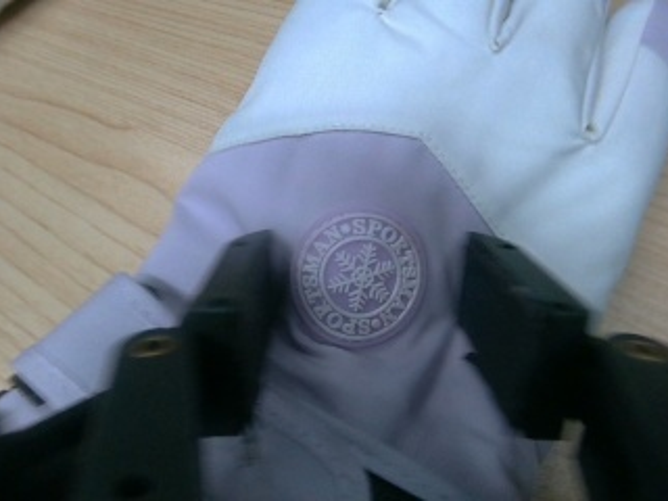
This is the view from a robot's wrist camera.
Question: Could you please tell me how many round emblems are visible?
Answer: There is one round emblem visible.

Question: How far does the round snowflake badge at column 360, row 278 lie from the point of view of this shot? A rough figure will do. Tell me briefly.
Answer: It's about 4 inches away.

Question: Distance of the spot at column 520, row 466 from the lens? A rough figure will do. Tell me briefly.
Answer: 3 inches from the camera.

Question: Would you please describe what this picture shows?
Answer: A pale purple and white glove with a round snowflake emblem reading "SPORTSMAN" lies on a light wood-grain surface, with dark gripper fingers in the foreground.

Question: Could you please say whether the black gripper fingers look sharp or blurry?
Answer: The black gripper fingers look blurry.

